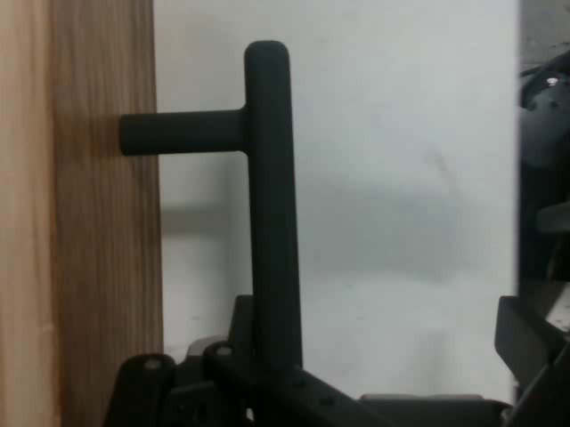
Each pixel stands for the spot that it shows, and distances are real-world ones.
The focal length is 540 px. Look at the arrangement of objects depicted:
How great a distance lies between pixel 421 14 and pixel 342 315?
0.15 metres

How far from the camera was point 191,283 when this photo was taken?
0.832 ft

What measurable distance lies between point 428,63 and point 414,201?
0.07 meters

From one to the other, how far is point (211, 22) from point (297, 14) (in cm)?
4.2

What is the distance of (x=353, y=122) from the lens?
0.846ft

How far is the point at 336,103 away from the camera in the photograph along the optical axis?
0.846ft

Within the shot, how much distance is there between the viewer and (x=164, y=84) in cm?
25.7

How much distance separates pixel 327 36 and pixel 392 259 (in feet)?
0.37

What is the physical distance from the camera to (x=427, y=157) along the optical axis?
25.9cm

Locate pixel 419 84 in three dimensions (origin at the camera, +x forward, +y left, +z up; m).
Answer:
(0.259, -0.064, 0.061)

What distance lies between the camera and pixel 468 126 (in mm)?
260

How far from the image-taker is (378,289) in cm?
25.7

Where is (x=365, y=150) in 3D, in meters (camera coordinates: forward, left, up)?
(0.258, -0.038, 0.030)

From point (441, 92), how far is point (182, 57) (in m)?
0.12

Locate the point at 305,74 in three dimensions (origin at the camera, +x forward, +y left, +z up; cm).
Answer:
(25.8, -1.0, 6.7)

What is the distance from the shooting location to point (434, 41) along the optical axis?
0.26 meters

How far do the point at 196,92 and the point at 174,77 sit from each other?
0.041 feet

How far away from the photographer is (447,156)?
259mm
